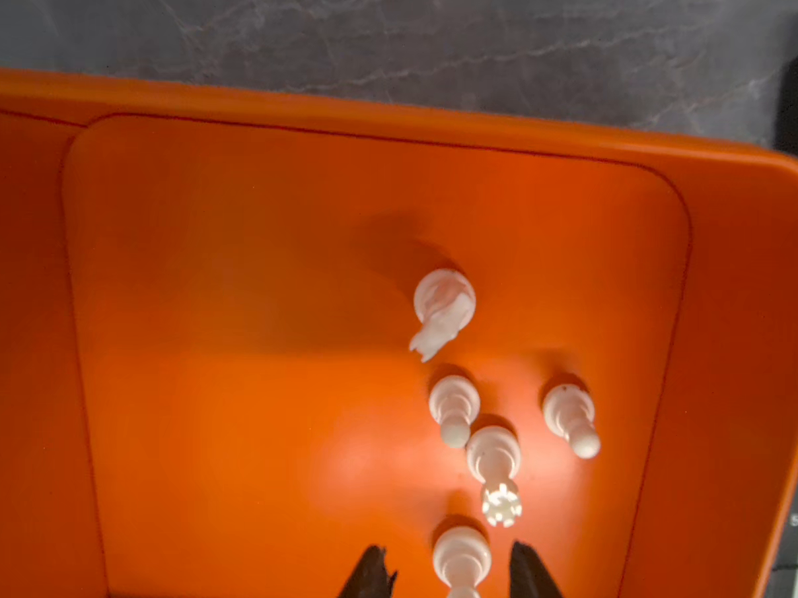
<question>The white bishop seen at (459,568) is where the orange tray seen at (767,334) has to end up. Which way does it move, left or right?
(A) right
(B) left</question>
<answer>B</answer>
<question>If the robot picked up the orange tray seen at (767,334), which way would it have to carry it in the image to reach the white bishop seen at (459,568), down or up?
(A) up
(B) down</question>
<answer>B</answer>
<question>The orange tray seen at (767,334) stays put while the white bishop seen at (459,568) is moved to it. Is that move closer to the camera or farther from the camera?
(A) farther
(B) closer</question>
<answer>B</answer>
